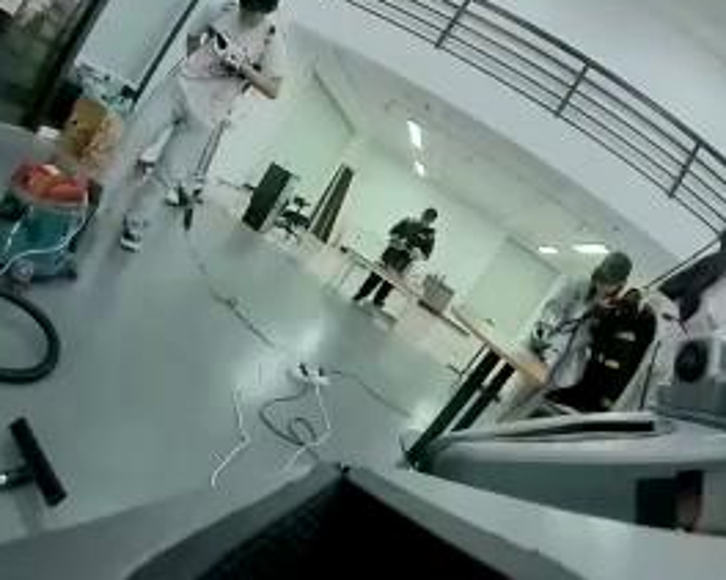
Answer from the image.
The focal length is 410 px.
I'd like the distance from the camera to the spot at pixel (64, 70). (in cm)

261.8 centimetres, roughly.

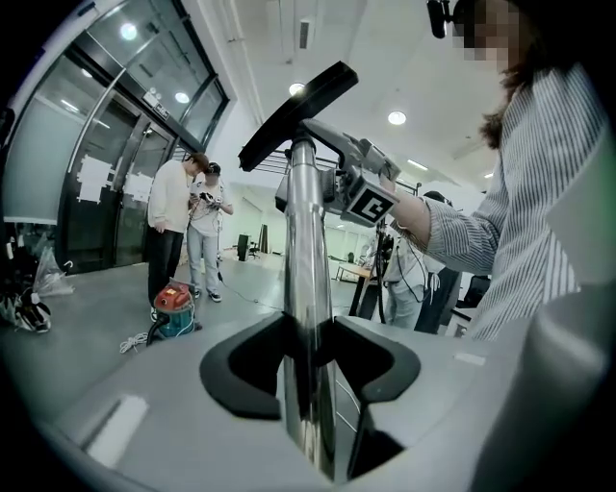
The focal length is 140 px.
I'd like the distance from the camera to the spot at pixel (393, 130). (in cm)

349.3 centimetres, roughly.

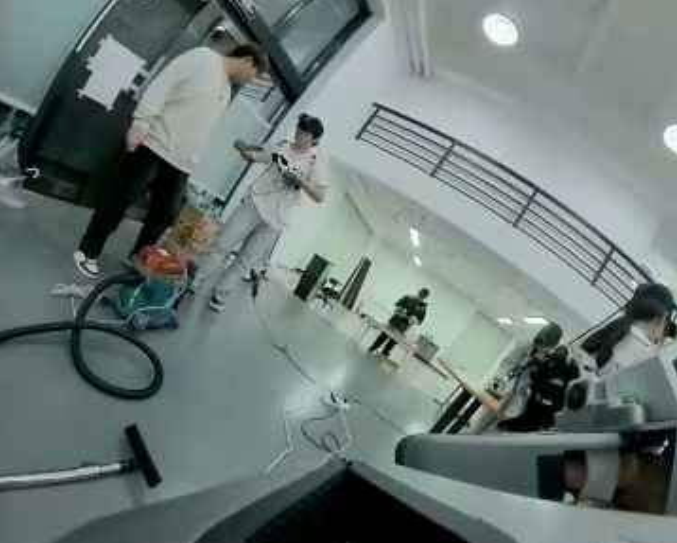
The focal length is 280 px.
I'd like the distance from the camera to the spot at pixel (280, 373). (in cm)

194.8 centimetres, roughly.

